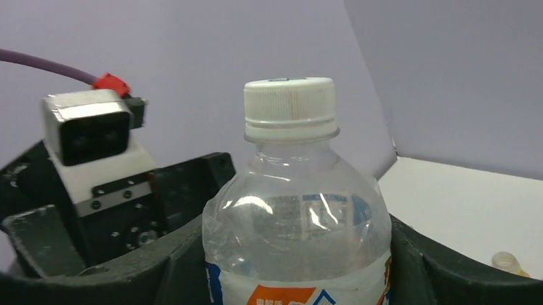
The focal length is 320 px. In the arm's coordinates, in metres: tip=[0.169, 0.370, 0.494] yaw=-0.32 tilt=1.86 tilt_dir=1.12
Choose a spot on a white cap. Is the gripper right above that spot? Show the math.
White cap: at (288, 102)
Going straight down, the gripper lands: below the picture
Error right in the picture ≈ 0.024 m
Error up in the picture ≈ -0.027 m, after correcting for the viewing angle (in raw pixels, the point is above the landing spot)
Picture right, in the arm's axes = (cos(yaw), sin(yaw)) = (cos(-0.32), sin(-0.32)) = (0.949, -0.315)
Picture up, in the arm's axes = (-sin(yaw), cos(yaw)) = (0.315, 0.949)
Move = error right * picture right + error up * picture up = 0.024 * (0.949, -0.315) + (-0.027) * (0.315, 0.949) = (0.014, -0.033) m
New position = tip + move = (0.169, 0.370) + (0.014, -0.033) = (0.183, 0.337) m
Length of the move = sqrt(0.014^2 + (-0.033)^2) = 0.036 m
Lined up (within 0.02 m)? 0.036 >= 0.02, so no
